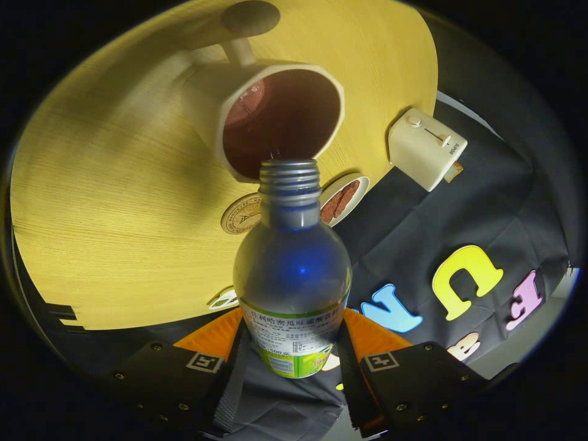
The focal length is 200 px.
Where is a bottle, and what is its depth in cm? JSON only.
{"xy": [292, 264], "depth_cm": 8.3}
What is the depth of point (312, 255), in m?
0.085
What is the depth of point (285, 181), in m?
0.080
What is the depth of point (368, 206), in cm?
73.4
